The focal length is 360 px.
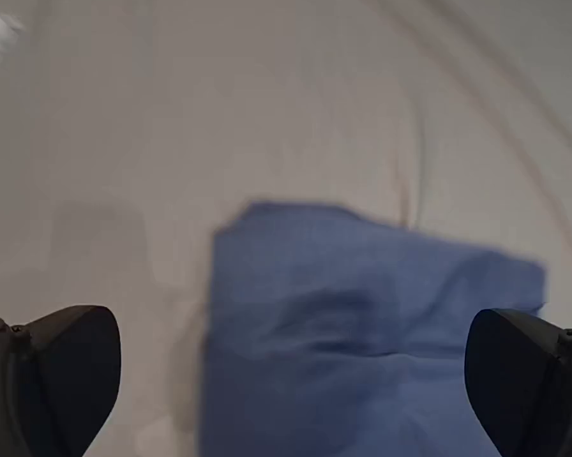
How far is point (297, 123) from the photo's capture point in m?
0.253

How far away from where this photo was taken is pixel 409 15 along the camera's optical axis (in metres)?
0.346

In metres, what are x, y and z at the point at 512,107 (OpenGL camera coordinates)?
(0.251, 0.121, -0.334)

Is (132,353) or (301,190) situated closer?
(132,353)

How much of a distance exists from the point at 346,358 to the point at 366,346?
0.014m

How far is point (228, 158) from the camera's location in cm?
23.0

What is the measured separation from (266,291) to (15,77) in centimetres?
23.4

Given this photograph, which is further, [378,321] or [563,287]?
[563,287]

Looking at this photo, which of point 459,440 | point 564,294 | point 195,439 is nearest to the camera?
point 195,439

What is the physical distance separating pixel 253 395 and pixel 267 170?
13.8cm

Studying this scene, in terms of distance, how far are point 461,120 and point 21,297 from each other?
0.365 meters

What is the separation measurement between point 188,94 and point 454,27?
34.1 cm

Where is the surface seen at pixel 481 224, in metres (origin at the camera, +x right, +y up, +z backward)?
(0.154, -0.003, -0.264)

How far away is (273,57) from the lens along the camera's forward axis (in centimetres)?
27.0

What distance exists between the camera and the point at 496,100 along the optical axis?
0.330 meters

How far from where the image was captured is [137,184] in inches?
8.22

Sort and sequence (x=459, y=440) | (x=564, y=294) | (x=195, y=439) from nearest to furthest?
(x=195, y=439) → (x=459, y=440) → (x=564, y=294)

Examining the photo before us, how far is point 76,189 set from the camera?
0.197 meters

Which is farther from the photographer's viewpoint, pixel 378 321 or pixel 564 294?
pixel 564 294

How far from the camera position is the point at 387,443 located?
0.193 m

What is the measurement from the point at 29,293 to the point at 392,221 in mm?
231

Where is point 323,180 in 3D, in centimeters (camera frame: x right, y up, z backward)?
(2.5, 3.2, -24.2)

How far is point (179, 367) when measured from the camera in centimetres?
18.3
